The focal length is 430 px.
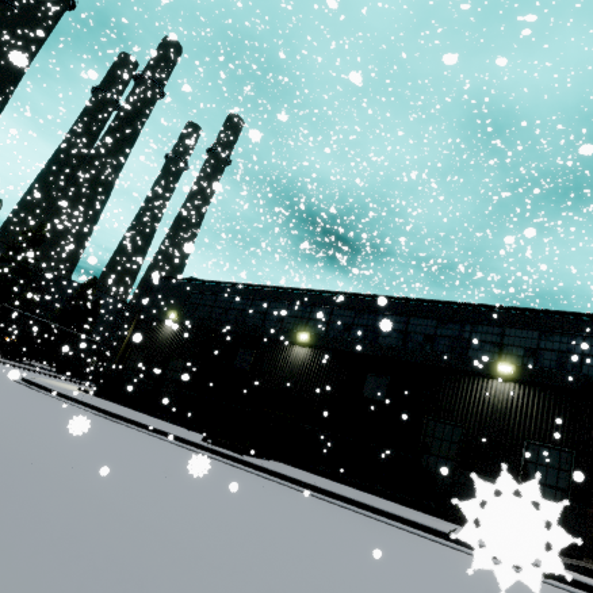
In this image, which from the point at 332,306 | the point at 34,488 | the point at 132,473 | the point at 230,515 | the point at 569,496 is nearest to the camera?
the point at 34,488

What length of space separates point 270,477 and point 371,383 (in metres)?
6.03

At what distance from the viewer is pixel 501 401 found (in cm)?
1450

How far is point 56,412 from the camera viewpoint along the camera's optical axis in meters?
14.6

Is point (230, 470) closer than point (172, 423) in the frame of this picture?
Yes

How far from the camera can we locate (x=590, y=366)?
13.5 metres

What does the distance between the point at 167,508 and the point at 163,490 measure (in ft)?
3.86

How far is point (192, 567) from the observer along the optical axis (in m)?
4.11

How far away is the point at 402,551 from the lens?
7863 millimetres

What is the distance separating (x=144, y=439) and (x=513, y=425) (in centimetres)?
1216

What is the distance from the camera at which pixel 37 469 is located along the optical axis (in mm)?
6320

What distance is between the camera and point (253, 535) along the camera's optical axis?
598cm

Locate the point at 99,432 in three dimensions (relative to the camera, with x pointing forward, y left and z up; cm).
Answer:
(1262, 531, -379)

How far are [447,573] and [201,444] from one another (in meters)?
10.1

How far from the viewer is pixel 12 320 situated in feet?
157

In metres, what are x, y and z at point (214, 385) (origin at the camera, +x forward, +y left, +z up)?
(22.16, 3.91, -4.49)

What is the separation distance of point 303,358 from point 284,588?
1571cm

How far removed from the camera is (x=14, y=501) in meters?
4.63

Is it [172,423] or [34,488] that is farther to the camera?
[172,423]

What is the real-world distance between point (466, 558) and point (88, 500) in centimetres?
808

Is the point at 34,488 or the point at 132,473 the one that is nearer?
the point at 34,488

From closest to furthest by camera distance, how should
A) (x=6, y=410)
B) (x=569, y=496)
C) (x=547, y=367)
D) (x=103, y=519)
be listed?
1. (x=103, y=519)
2. (x=6, y=410)
3. (x=569, y=496)
4. (x=547, y=367)

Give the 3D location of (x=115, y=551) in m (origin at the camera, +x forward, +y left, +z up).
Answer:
(4.02, 1.56, -2.27)
